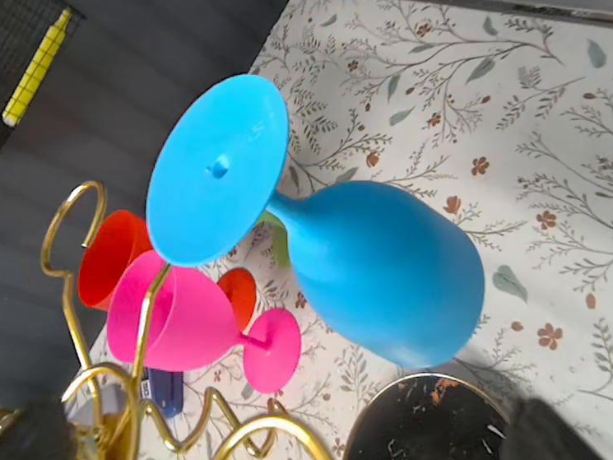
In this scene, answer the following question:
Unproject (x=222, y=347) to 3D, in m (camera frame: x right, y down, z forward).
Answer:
(-0.073, 0.090, 0.499)

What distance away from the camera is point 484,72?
0.517 m

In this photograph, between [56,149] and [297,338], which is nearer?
[297,338]

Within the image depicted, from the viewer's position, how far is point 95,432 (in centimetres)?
22.7

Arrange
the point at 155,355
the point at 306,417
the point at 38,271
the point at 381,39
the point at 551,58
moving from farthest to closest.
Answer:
the point at 38,271 > the point at 381,39 > the point at 306,417 > the point at 551,58 > the point at 155,355

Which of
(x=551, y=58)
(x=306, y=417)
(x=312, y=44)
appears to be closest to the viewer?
(x=551, y=58)

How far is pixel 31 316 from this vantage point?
778 millimetres

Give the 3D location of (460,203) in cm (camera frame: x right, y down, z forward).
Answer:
(13.4, -2.5, 49.5)

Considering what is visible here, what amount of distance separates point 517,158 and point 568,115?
5.2 centimetres

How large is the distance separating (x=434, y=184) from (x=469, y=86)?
97mm

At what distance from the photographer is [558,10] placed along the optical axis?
48.7 cm

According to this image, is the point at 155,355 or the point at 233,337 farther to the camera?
the point at 233,337

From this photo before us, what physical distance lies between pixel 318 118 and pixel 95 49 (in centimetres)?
30.4

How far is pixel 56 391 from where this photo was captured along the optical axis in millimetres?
852

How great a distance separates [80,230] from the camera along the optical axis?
2.533ft

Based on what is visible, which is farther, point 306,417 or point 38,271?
point 38,271

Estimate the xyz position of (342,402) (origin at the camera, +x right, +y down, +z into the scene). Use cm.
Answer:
(3.0, 13.4, 51.5)

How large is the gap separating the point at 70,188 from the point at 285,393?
0.398 m

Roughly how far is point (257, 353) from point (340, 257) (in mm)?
350

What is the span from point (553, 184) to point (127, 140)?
55.2 cm

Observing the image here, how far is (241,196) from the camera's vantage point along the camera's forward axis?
0.201 metres

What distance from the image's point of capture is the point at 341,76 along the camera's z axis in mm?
642

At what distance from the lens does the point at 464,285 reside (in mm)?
293
